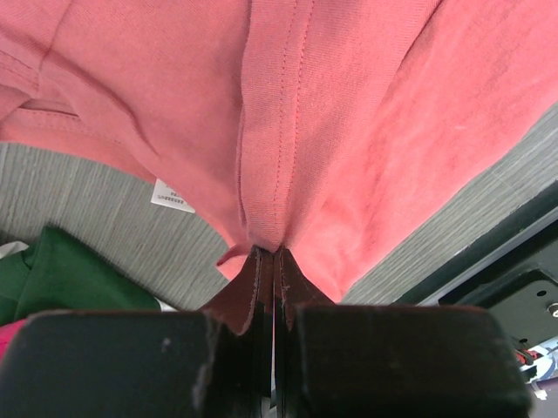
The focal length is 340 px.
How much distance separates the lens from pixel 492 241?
233mm

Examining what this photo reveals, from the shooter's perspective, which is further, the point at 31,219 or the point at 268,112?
the point at 31,219

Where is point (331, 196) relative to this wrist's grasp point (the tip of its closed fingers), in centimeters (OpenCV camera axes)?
(3.3, -2.6, 4.5)

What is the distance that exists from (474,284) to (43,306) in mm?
300

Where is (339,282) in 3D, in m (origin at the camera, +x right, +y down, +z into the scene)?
(0.039, 0.047, 0.226)

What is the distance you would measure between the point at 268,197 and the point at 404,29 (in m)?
0.091

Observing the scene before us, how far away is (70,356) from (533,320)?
0.324 metres

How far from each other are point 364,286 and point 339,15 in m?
0.178

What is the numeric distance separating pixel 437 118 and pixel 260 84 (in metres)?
0.089

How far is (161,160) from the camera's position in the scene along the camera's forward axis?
0.590ft

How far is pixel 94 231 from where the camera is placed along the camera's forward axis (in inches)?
8.65

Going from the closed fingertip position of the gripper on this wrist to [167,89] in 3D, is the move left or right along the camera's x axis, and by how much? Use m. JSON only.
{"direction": "left", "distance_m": 0.050}

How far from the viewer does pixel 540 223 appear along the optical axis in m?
0.228

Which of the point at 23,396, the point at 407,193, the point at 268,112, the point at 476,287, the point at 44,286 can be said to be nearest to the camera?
the point at 23,396

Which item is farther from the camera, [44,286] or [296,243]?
[44,286]

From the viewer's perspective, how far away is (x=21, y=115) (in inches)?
6.76

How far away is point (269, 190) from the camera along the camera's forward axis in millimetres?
145

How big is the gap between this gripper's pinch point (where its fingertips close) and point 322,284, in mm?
85

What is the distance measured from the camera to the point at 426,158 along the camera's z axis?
177 mm

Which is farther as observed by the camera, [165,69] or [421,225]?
[421,225]

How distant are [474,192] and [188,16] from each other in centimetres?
17.8

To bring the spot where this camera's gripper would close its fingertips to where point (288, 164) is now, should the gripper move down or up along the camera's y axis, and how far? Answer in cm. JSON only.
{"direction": "up", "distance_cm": 3.8}

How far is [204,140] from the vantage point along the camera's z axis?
17.6cm

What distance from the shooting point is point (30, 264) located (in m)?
0.208

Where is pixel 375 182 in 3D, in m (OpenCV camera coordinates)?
(0.052, -0.016, 0.187)

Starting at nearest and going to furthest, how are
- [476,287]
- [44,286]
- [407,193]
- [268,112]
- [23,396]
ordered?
[23,396] → [268,112] → [407,193] → [44,286] → [476,287]

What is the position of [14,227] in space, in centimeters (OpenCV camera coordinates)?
(-17.2, 1.1, 21.9)
